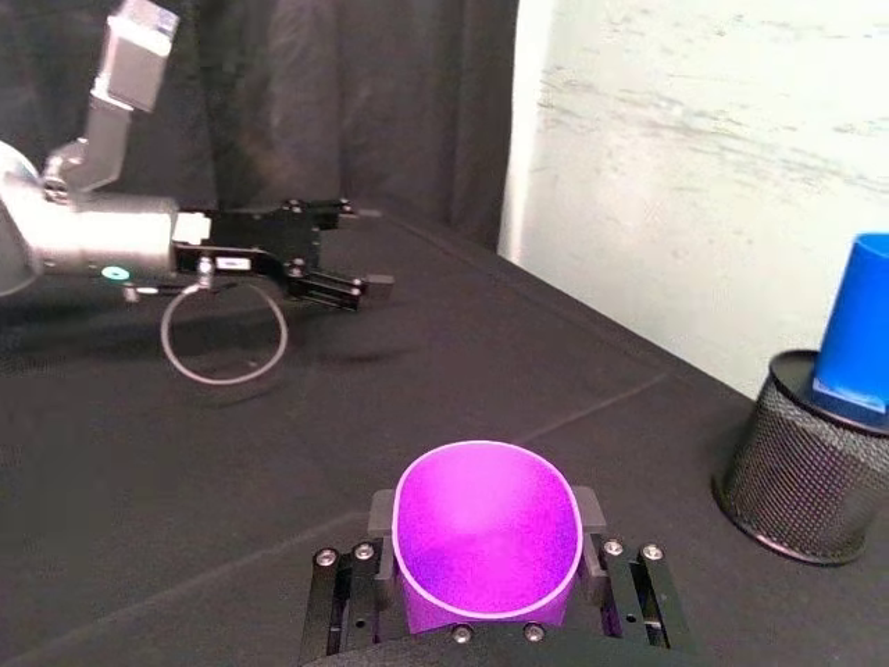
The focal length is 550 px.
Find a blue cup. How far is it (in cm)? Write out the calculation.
Position in the image: (853, 357)
Endpoints: (851, 253), (851, 402)
Apparent size = 402 - 253 = 149 px
True size ≈ 8.3 cm
Depth = focal length · true size / apparent size = 550 · 8.3 / 149 = 30.6 cm
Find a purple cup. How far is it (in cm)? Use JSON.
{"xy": [486, 520], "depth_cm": 17.0}
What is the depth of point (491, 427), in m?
0.408
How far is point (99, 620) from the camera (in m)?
0.256
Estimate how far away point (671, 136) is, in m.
0.770
